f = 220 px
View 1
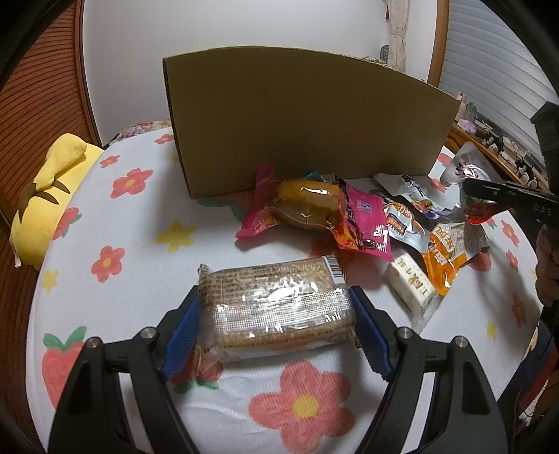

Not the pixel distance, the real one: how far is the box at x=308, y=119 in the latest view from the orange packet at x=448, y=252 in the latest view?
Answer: About 0.153 metres.
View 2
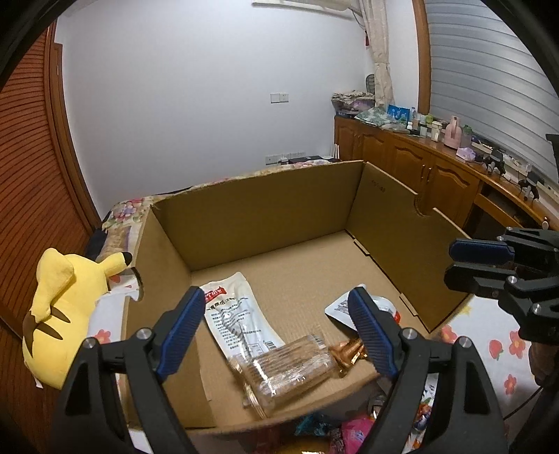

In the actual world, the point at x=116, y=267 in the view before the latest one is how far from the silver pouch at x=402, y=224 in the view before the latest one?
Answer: About 0.224 metres.
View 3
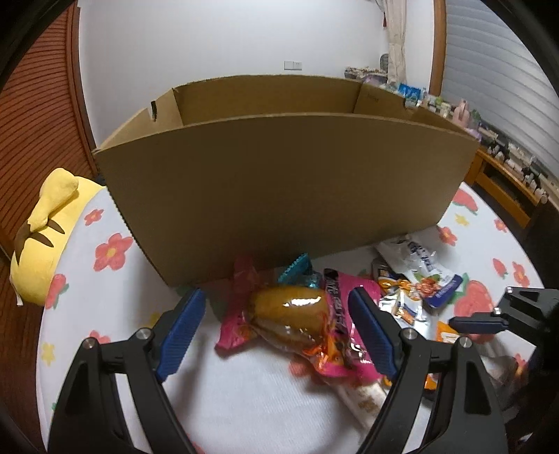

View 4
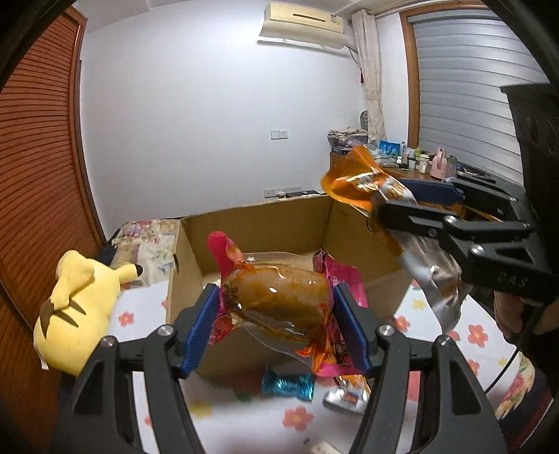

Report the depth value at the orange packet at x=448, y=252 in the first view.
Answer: About 0.132 metres.
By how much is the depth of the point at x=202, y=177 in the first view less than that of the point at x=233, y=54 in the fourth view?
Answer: 1.255 metres.
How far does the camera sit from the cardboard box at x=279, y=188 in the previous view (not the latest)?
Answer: About 0.115 metres.
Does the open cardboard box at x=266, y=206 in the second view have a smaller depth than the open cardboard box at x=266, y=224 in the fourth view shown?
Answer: Yes.
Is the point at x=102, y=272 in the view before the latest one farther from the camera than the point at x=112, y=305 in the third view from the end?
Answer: No.
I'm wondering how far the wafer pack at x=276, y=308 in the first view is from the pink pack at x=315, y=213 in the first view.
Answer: About 0.068 metres.
